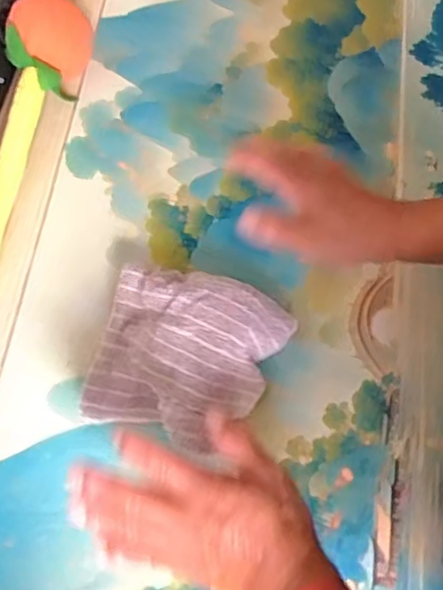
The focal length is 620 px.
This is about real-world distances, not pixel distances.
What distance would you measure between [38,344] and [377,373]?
0.290 m

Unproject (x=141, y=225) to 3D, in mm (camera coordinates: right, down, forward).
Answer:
(-74, -66, 577)

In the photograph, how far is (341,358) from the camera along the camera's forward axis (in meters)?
0.528

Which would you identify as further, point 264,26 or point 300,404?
point 264,26

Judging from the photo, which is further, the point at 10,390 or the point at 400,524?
the point at 10,390

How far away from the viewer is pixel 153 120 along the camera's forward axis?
0.606 m

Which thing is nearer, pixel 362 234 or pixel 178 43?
pixel 362 234

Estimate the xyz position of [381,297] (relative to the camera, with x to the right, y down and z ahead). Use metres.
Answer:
(0.138, 0.001, 0.536)

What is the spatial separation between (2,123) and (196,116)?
182mm

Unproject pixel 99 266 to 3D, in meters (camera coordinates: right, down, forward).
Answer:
(-0.108, -0.028, 0.570)

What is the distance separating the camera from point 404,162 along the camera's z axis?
563 mm

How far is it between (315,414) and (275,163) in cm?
20.5

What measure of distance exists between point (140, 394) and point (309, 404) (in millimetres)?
135

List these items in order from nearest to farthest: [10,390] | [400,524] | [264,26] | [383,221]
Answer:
[383,221], [400,524], [10,390], [264,26]

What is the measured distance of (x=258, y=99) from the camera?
0.599 meters

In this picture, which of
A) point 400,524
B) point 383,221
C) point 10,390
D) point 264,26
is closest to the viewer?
point 383,221

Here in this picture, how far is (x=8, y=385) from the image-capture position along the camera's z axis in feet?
1.851

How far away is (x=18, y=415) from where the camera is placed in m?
0.553

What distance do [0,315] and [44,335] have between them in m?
0.046

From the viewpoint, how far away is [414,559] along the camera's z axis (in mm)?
488

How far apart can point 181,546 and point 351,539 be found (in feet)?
0.486

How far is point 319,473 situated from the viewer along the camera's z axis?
510mm

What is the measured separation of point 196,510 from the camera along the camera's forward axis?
0.412 meters
